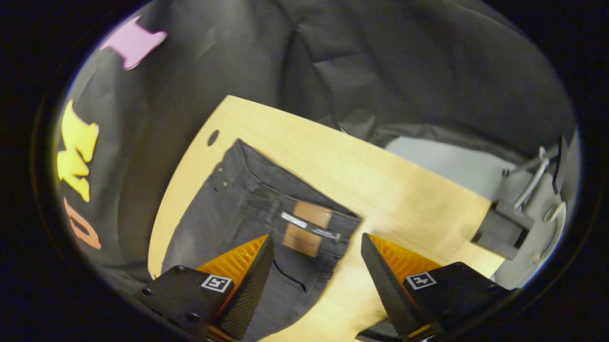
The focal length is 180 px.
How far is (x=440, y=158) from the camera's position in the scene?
70.7 centimetres

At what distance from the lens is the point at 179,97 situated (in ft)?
1.492

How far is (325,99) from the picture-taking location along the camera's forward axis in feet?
2.828

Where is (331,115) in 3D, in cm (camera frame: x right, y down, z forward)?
(15.1, -35.3, 94.3)

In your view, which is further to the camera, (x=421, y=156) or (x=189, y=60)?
(x=421, y=156)

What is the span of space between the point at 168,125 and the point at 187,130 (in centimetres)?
8.6

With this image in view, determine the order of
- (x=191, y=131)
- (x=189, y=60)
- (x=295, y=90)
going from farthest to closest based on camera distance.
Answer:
1. (x=295, y=90)
2. (x=191, y=131)
3. (x=189, y=60)

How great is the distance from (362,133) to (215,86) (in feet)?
2.557

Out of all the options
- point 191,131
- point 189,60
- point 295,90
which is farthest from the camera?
point 295,90

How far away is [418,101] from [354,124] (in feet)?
1.282

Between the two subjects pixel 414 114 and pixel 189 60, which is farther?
pixel 414 114

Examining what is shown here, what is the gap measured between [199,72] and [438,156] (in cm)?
114.4

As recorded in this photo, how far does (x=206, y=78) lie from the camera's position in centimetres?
48.7

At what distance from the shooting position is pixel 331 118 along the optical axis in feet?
3.157

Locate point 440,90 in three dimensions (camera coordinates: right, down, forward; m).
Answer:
(0.532, -0.358, 0.474)

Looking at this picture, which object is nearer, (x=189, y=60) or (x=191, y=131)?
(x=189, y=60)

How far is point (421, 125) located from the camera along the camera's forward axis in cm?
73.4

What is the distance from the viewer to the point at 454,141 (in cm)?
65.3

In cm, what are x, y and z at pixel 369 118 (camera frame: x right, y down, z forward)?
(35.1, -32.2, 87.1)

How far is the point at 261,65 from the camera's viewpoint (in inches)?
23.14

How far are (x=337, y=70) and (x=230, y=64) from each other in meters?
0.472

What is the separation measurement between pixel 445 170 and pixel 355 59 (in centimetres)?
73.9

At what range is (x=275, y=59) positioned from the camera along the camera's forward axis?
1.971ft
